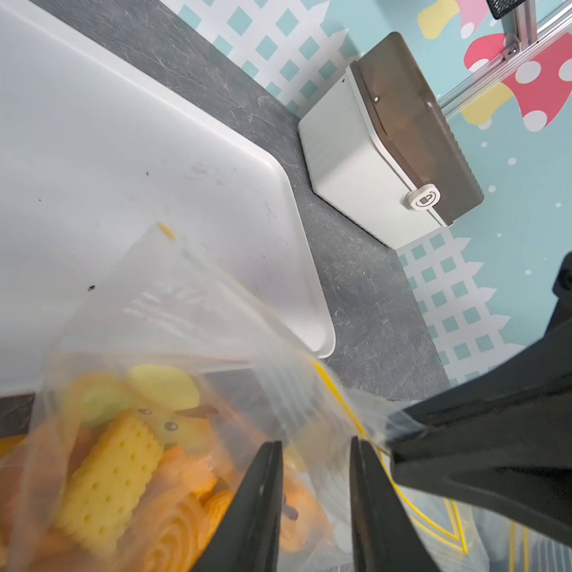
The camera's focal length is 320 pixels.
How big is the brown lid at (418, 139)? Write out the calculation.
Physical size ~ 33.0 cm
Opposite edges: (370, 50), (459, 216)
Size in the image = sqrt((459 - 370)**2 + (216 - 50)**2) = 188 px
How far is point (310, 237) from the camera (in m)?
0.461
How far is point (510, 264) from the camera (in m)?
0.672
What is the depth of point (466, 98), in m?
0.759
